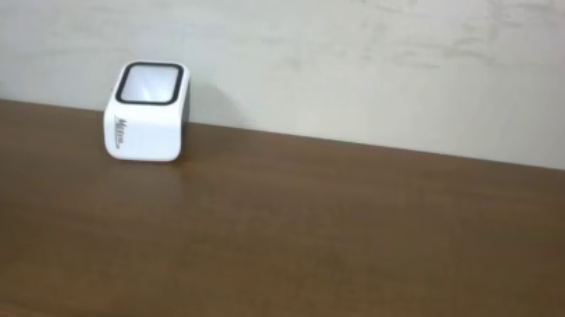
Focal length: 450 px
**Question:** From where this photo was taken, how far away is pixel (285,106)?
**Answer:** ~62.7 cm

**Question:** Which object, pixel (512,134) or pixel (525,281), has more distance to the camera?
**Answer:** pixel (512,134)

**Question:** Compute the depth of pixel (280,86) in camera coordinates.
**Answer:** ~61.7 cm

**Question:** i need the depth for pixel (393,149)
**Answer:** ~62.4 cm

